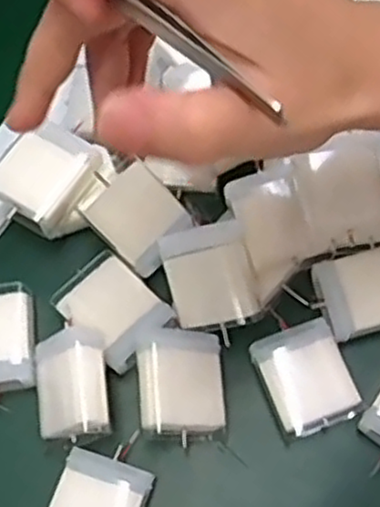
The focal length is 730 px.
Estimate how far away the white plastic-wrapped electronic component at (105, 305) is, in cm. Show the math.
Edges: (59, 289), (133, 365)
Actual size ≈ 5.4 cm
Size in pixels = √((133 − 59)² + (365 − 289)²) = 106 px
Depth = focal length × actual size ÷ size in pixels = 730 × 5.4 ÷ 106 = 37.2 cm
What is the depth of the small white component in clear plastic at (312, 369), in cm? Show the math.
Edges: (284, 330), (327, 427)
Actual size ≈ 5.3 cm
Size in pixels = √((327 − 284)² + (427 − 330)²) = 106 px
Depth = focal length × actual size ÷ size in pixels = 730 × 5.3 ÷ 106 = 36.5 cm
